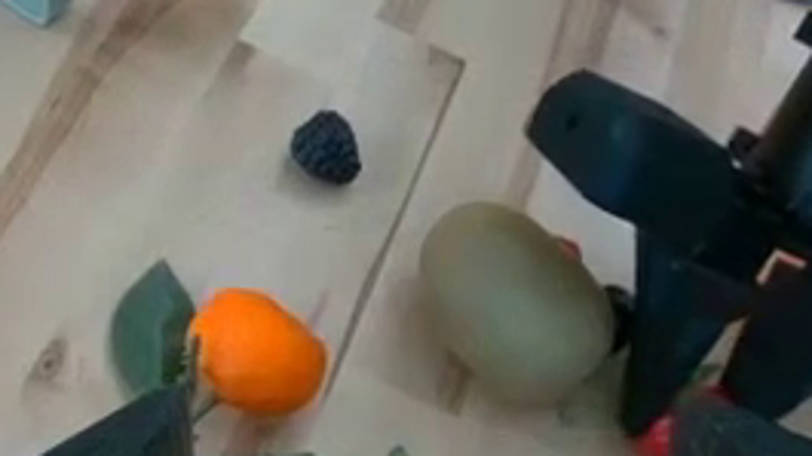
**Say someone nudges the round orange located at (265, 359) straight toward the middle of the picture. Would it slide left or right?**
right

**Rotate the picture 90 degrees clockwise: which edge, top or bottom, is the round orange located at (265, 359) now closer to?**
top

